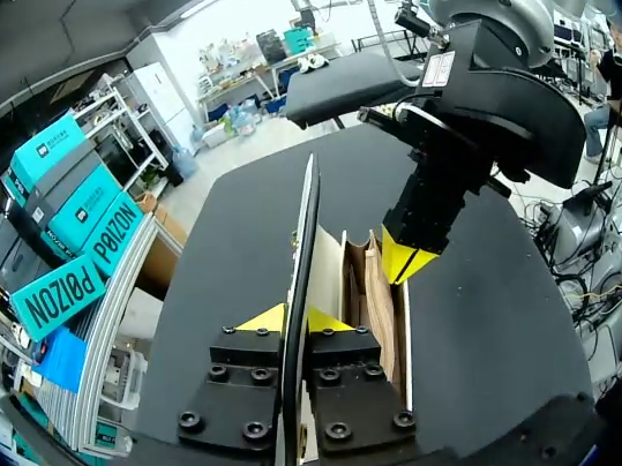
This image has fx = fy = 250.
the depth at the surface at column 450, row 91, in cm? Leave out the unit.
9.9
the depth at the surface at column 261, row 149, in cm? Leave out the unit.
295.1
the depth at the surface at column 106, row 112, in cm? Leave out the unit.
211.8
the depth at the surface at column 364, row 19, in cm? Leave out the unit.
302.5
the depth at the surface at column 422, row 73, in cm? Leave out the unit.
12.6
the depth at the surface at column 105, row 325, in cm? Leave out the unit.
53.0
